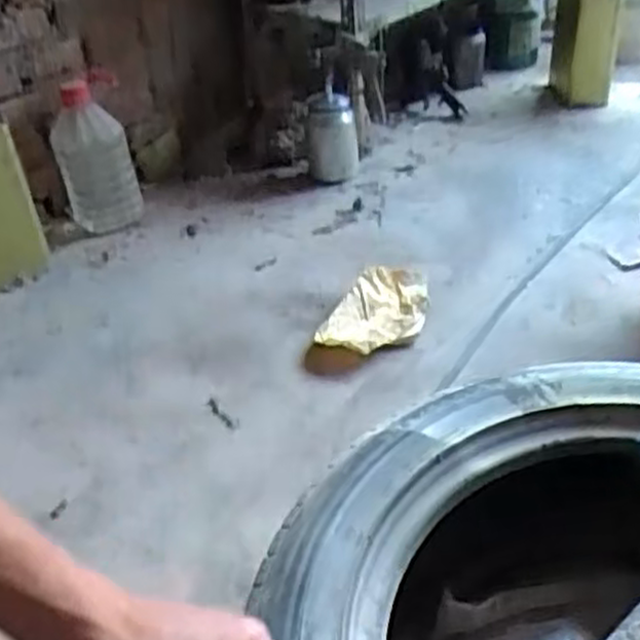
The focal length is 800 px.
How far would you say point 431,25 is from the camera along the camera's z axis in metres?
1.633

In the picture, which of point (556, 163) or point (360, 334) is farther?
point (556, 163)

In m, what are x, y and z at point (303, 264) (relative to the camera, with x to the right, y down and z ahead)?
(-0.027, -0.091, 1.312)

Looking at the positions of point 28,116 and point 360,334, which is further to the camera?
point 28,116

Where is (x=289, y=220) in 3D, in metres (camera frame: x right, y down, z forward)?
(-0.055, -0.178, 1.429)

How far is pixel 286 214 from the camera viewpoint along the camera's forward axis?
1448mm

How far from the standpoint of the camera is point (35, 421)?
3.509ft

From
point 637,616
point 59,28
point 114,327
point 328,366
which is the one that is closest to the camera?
point 637,616

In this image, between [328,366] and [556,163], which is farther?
[556,163]

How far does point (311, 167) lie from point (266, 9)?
395 mm

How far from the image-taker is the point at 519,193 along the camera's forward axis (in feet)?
4.561

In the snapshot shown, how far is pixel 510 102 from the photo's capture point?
175.9 centimetres

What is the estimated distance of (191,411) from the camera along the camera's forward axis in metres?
1.038

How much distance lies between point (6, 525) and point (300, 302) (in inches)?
34.12

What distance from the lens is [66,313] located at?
1249 millimetres

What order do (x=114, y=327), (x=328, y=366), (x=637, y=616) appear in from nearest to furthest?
1. (x=637, y=616)
2. (x=328, y=366)
3. (x=114, y=327)

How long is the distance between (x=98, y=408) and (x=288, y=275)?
36.7 centimetres

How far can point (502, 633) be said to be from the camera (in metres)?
0.694

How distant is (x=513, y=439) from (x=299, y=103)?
1033 mm

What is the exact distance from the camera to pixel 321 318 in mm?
1155

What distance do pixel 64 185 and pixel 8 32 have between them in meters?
0.264

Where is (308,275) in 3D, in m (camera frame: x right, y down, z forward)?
(-0.018, -0.072, 1.298)

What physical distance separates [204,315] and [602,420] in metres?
0.683
